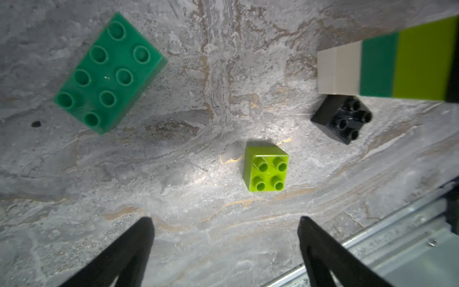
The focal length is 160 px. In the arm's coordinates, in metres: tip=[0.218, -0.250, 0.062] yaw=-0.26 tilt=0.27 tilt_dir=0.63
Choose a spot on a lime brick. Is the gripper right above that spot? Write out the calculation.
Lime brick: at (110, 78)
Spot straight below the gripper: (216, 179)
Gap right in the image ≈ -0.064 m
Gap up in the image ≈ 0.080 m
Image right, in the arm's axes = (cos(yaw), sin(yaw)) = (cos(-0.26), sin(-0.26)) = (0.966, -0.257)
Image up, in the arm's axes = (-sin(yaw), cos(yaw)) = (0.257, 0.966)
Move = gap right × image right + gap up × image up = -0.064 × (0.966, -0.257) + 0.080 × (0.257, 0.966) = (-0.041, 0.094) m
Target = tip + move = (0.218, -0.250) + (-0.041, 0.094) = (0.177, -0.156) m
Length of the move = √((-0.041)² + 0.094²) = 0.103 m
Lined up (within 0.02 m)? 0.103 ≥ 0.02, so no
